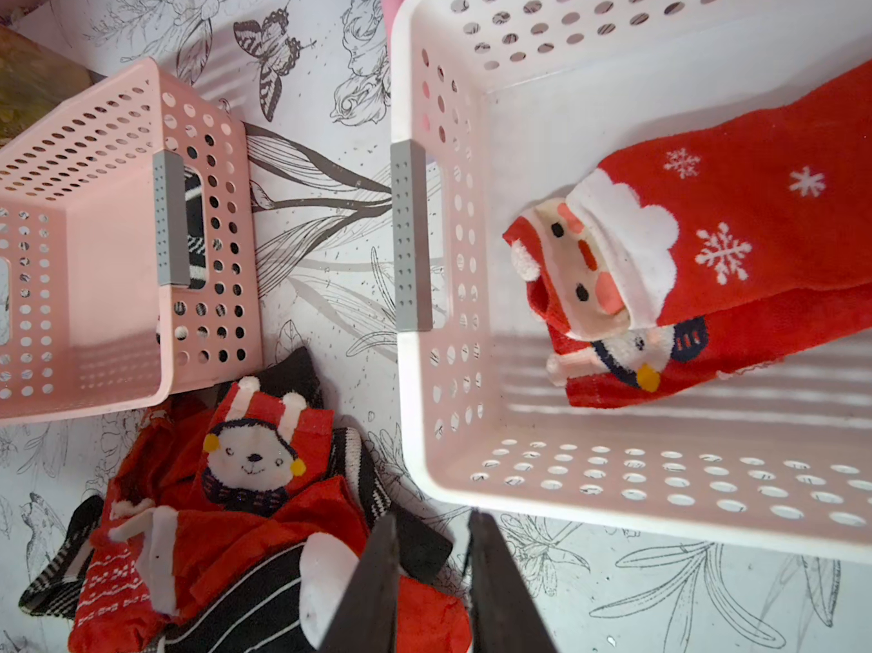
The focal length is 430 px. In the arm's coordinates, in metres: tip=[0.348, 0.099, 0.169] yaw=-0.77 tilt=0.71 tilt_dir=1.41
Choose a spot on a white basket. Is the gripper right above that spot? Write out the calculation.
White basket: pixel (413, 16)
Spot straight below the gripper: (561, 423)
Gap right in the picture: about -0.047 m
Gap up in the picture: about 0.178 m
Picture right, in the arm's axes = (cos(yaw), sin(yaw)) = (cos(-0.77), sin(-0.77)) = (0.718, -0.696)
Picture up, in the arm's axes = (-sin(yaw), cos(yaw)) = (0.696, 0.718)
Move = gap right * picture right + gap up * picture up = -0.047 * (0.718, -0.696) + 0.178 * (0.696, 0.718) = (0.090, 0.161) m
Goal = tip + move = (0.348, 0.099) + (0.090, 0.161) = (0.438, 0.260) m
Distance to move = sqrt(0.090^2 + 0.161^2) = 0.184 m
Lined up (within 0.02 m)? 0.184 >= 0.02, so no
